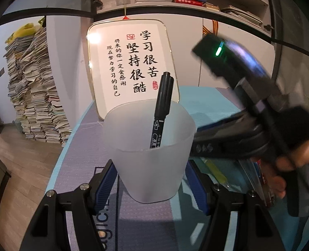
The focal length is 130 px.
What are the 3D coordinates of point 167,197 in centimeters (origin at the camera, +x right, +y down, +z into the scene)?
(1.5, 7.9, 12.4)

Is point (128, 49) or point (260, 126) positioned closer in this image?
point (260, 126)

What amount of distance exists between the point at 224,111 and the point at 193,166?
25.3 centimetres

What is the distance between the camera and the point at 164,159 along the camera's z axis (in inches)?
3.00

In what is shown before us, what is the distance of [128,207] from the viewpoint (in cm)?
12.1

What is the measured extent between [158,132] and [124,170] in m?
0.04

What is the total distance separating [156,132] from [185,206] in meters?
0.10

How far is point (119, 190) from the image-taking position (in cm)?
14.0

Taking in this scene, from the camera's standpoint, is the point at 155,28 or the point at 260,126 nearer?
the point at 260,126

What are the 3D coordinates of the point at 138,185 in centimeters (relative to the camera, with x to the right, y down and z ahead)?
(-1.3, 4.9, 9.5)

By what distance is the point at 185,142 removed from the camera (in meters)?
0.08

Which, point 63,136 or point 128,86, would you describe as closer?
point 128,86

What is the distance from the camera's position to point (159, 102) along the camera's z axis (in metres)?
0.10

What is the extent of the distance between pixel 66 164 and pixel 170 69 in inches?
11.48

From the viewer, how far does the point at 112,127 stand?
10.8cm

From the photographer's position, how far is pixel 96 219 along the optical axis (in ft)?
0.34

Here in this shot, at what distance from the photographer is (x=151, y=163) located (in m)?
0.07
